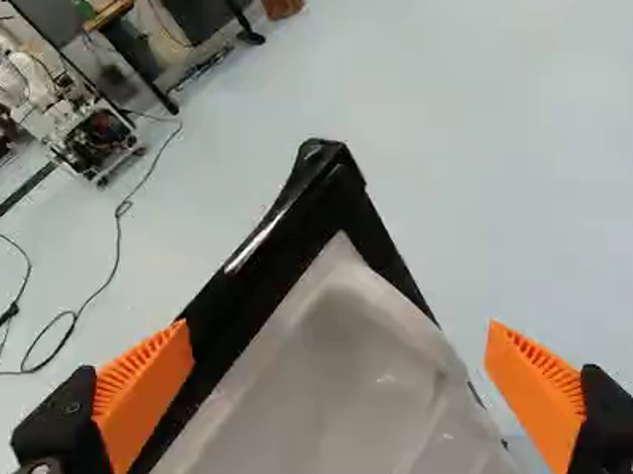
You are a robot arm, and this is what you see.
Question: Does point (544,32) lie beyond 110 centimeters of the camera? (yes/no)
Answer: yes

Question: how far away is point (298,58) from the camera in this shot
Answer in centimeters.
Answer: 265.3 centimeters

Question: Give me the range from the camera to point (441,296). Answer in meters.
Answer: 1.040 meters

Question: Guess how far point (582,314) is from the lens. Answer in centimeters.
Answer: 84.1 centimeters

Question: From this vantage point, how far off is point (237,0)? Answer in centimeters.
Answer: 339.5 centimeters

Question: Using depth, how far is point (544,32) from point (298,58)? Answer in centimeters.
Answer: 158.2 centimeters

